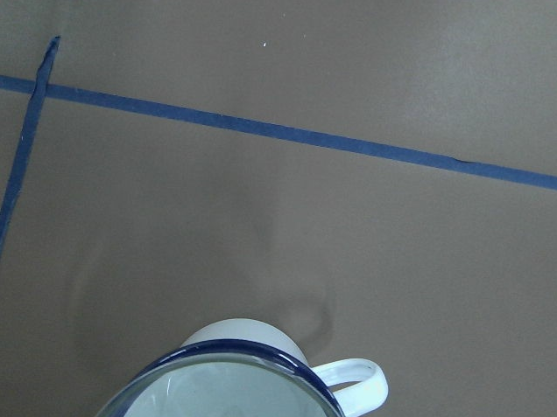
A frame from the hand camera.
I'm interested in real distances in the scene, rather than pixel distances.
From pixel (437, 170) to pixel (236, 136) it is 14 cm.
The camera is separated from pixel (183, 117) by 28 cm.
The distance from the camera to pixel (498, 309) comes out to 28 cm.
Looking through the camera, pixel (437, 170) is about 29 cm away.
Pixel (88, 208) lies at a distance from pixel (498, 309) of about 29 cm.
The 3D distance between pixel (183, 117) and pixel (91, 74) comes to 7 cm.
